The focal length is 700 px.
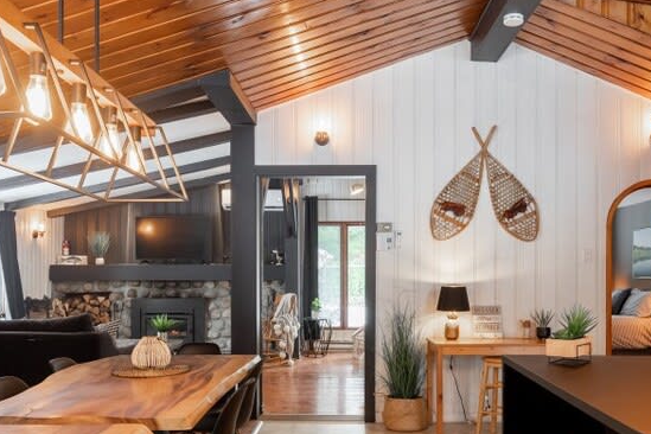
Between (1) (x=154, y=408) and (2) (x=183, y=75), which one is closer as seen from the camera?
(1) (x=154, y=408)

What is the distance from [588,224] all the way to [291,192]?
5.31 meters

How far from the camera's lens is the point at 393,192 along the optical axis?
5991 millimetres

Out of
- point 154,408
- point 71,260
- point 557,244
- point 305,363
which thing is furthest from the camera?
point 71,260

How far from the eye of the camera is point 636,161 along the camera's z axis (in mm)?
5860

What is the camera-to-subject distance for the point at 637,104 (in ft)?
19.4

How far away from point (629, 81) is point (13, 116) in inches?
202

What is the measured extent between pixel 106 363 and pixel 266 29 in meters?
2.29

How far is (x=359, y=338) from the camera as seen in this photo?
34.8 feet

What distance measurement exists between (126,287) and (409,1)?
6668 millimetres

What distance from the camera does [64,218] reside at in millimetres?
11625

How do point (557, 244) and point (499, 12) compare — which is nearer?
point (499, 12)

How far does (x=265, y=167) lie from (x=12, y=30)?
13.0 feet

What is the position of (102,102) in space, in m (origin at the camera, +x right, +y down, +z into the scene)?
(-0.95, -0.48, 3.10)

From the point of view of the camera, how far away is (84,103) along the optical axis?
2.69m

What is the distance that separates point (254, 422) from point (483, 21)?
12.2 feet

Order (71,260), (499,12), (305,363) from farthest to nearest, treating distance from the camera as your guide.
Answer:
1. (71,260)
2. (305,363)
3. (499,12)

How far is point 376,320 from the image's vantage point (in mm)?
5925

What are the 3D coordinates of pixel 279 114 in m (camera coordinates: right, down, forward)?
(-0.39, -0.87, 6.14)

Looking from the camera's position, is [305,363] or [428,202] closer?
[428,202]

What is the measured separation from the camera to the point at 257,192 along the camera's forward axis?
6105mm

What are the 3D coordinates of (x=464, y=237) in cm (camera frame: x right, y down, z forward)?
(120, 19, 594)

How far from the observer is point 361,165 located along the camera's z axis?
601cm
